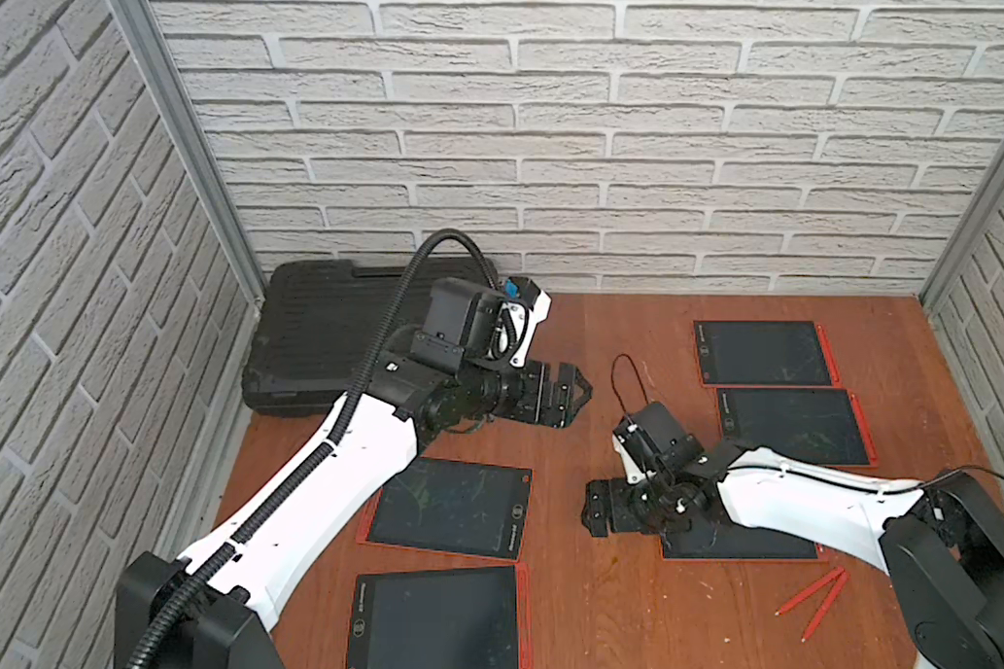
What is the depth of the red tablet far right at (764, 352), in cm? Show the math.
Physical size ≈ 22.4 cm
Edge pixels: (696, 352), (832, 352)
Apparent size = 832 - 696 = 136 px
Focal length ≈ 700 px
Depth = focal length · physical size / apparent size = 700 · 22.4 / 136 = 115.3 cm
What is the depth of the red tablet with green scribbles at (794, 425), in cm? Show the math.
Physical size ≈ 22.7 cm
Edge pixels: (719, 425), (869, 425)
Apparent size = 869 - 719 = 150 px
Depth = focal length · physical size / apparent size = 700 · 22.7 / 150 = 105.9 cm
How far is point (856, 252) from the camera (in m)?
1.204
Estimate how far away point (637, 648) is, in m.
0.859
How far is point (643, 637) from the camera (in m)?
0.868
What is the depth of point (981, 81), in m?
0.966
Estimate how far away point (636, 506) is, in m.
0.817
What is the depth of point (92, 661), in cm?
84.2
